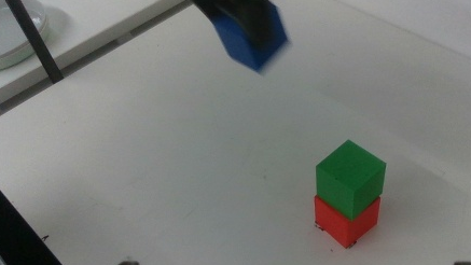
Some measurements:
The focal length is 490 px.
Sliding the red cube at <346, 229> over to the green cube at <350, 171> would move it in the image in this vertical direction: up.
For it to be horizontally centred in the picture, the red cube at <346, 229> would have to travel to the left.
